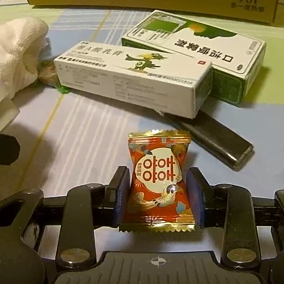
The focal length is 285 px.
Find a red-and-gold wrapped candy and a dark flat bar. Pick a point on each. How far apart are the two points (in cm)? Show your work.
Red-and-gold wrapped candy: pixel (157, 177), depth ≈ 12.2 cm
Dark flat bar: pixel (212, 143), depth ≈ 18.8 cm
Gap in the image plane ≈ 3.7 cm
Depth gap = 18.8 - 12.2 = 6.6 cm
Distance = sqrt(gap in the image plane^2 + depth gap^2) = sqrt(3.7^2 + 6.6^2) = 7.6 cm
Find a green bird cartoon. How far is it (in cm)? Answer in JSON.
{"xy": [145, 65], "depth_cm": 20.2}
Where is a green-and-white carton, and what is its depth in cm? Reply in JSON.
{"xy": [196, 56], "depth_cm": 21.4}
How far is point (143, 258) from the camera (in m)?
0.06
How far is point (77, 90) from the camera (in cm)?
24.5
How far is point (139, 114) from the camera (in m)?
0.22
